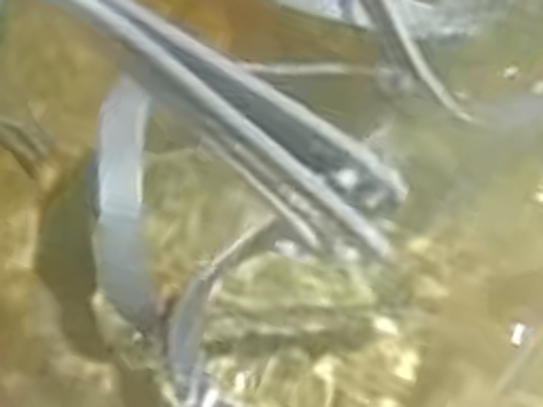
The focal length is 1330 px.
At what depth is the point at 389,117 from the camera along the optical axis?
79.5 cm

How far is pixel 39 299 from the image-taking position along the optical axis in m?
0.837

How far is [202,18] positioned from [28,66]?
4.69 inches

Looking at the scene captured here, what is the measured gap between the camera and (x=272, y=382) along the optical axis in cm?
82.1

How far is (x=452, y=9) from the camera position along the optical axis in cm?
78.4

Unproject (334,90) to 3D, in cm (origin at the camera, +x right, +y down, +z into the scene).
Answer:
(3.6, -6.7, 80.7)

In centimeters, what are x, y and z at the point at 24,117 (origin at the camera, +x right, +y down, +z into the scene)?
(-16.0, -5.6, 85.1)

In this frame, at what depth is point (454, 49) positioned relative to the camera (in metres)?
0.777

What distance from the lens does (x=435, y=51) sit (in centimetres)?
77.3

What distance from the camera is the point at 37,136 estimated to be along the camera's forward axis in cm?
85.1

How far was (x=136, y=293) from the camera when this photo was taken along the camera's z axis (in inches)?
28.75

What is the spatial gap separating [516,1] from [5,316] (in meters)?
0.360

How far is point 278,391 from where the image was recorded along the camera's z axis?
32.44 inches

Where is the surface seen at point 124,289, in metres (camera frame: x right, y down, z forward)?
(-0.081, 0.047, 0.727)
